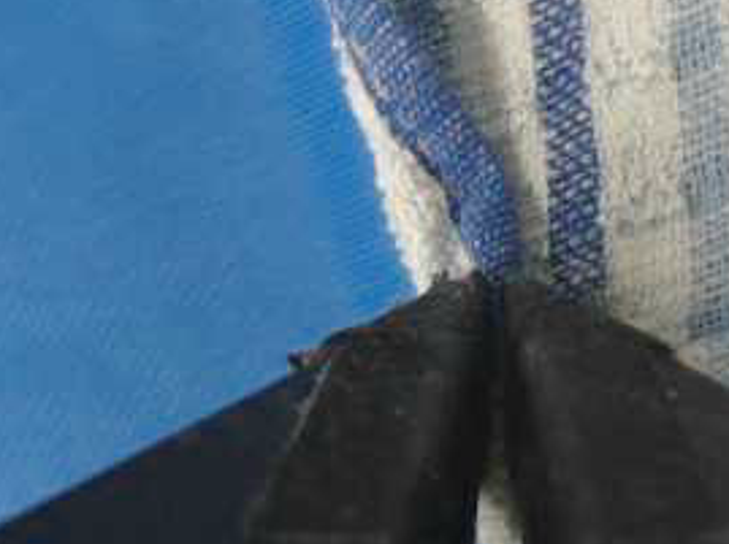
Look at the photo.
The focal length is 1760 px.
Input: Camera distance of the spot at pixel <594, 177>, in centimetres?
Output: 16.9cm
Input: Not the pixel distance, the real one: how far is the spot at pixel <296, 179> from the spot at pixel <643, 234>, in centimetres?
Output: 3.4cm
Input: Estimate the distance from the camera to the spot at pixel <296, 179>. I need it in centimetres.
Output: 17.4cm
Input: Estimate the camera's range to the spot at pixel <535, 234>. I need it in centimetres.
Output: 17.1cm
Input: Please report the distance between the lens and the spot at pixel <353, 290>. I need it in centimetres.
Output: 17.9cm
